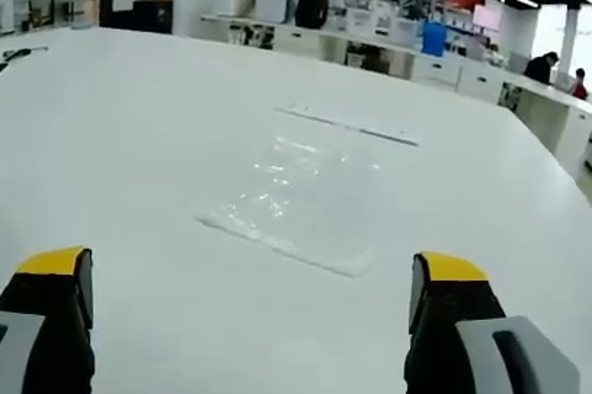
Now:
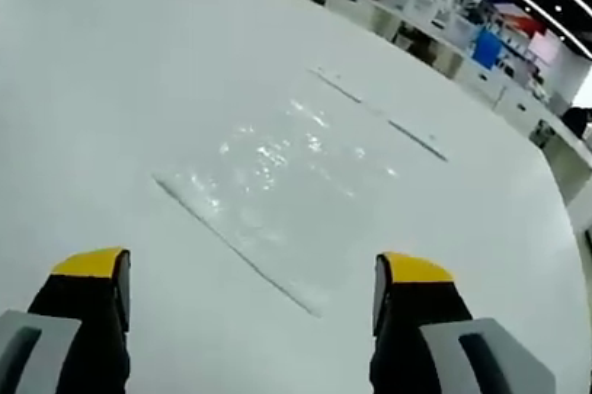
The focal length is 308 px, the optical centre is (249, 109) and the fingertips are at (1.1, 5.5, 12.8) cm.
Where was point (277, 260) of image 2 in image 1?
[318, 250]
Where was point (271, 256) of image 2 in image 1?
[312, 249]
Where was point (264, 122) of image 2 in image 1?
[261, 159]
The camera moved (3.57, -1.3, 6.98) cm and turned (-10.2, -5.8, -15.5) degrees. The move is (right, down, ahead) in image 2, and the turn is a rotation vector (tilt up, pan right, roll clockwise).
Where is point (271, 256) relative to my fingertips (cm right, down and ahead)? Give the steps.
In image 1: (312, 249)
Lens distortion: large, but it has little effect on this depth
With the camera's turn undone = (312, 249) rotated by (10.2, 5.8, 15.5) degrees = (308, 205)
Disparity in y = 205 - 256 = -51 px
Pixels from centre = 205 - 109 = 96 px
Depth = (focal length * move down - pixels from centre * move ahead) / disparity = (308 * (-1.3) - 96 * 6.98) / (-51) = (-400.4 - 670.08) / (-51) = -1070.48 / (-51) = 21.0 cm
Right of the camera ≈ 1.6 cm
Down from the camera ≈ 11.0 cm
Offset = (right, down, depth) - fingertips = (1.6, 11.0, 21.0) - (1.1, 5.5, 12.8) = (0.5, 5.5, 8.2) cm
Between the fingers? no
